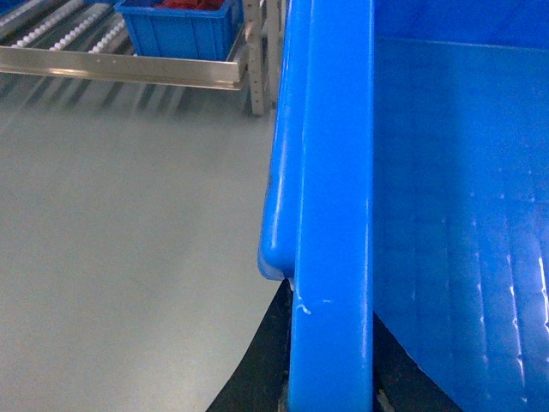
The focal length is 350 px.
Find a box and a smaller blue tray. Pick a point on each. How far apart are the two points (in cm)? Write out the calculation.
Box: pixel (446, 215), depth ≈ 23.5 cm
Smaller blue tray: pixel (179, 30), depth ≈ 110.8 cm
Difference across the image ≈ 73.4 cm
Depth difference = 110.8 - 23.5 = 87.3 cm
Straight-line distance = √(difference across the image² + depth difference²) = √(73.4² + 87.3²) = 114.1 cm
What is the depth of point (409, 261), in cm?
22.6
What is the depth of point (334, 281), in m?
0.065
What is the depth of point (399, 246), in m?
0.229
